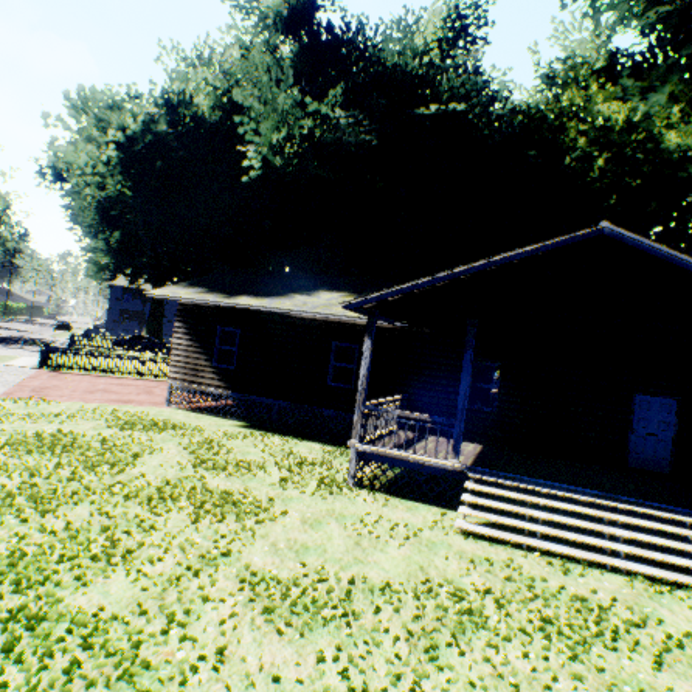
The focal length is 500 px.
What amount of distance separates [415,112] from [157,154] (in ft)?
37.5

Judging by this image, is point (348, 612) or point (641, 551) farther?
point (641, 551)

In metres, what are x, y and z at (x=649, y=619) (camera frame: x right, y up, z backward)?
(4.57, -4.11, -7.37)

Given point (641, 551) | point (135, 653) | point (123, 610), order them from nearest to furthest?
1. point (135, 653)
2. point (123, 610)
3. point (641, 551)

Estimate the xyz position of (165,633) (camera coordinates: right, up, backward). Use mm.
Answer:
(-2009, -3213, -5663)

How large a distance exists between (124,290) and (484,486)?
7884 centimetres

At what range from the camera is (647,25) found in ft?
80.8

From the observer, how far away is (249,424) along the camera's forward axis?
19.2 meters

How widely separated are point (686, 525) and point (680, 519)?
0.25 m

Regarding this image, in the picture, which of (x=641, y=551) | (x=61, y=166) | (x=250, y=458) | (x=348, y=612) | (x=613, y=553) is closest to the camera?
(x=348, y=612)

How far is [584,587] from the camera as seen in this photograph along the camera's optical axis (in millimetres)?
8239

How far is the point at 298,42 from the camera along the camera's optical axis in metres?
23.6

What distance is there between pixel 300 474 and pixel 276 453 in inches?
91.8

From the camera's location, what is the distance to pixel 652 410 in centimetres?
1453

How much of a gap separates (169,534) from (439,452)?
731cm

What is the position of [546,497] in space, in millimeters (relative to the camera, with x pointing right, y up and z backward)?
(4485, -3357, -10942)

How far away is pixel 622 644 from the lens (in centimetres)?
659

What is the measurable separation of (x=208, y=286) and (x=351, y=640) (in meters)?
17.3

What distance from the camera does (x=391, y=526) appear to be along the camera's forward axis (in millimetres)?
9843

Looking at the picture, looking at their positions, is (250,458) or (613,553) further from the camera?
(250,458)

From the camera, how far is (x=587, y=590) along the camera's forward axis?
26.7 ft

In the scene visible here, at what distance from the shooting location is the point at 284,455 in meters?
14.7

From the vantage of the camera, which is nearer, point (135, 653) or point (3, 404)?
point (135, 653)
